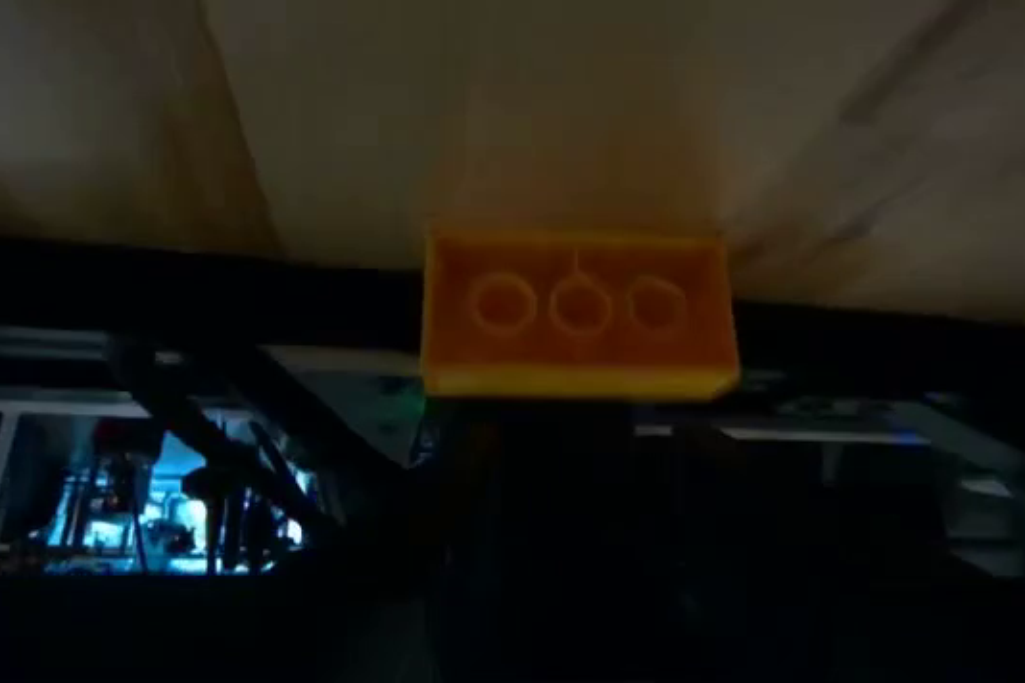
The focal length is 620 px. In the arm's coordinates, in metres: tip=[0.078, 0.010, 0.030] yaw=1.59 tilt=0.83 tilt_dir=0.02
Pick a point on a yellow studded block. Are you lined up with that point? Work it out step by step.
Yellow studded block: pixel (576, 313)
Going straight down, the gripper lands at: (588, 309)
Offset right in the image ≈ -0.002 m
Offset up in the image ≈ -0.004 m
Image right, in the arm's axes = (cos(yaw), sin(yaw)) = (cos(1.59), sin(1.59)) = (-0.019, 1.000)
Image up, in the arm's axes = (-sin(yaw), cos(yaw)) = (-1.000, -0.019)
Move = offset right × image right + offset up × image up = -0.002 × (-0.019, 1.000) + (-0.004) × (-1.000, -0.019) = (0.004, -0.002) m
New position = tip + move = (0.078, 0.010) + (0.004, -0.002) = (0.082, 0.008) m
Distance to move = √(0.004² + (-0.002)²) = 0.004 m
Lined up (within 0.02 m)? 0.004 < 0.02, so yes
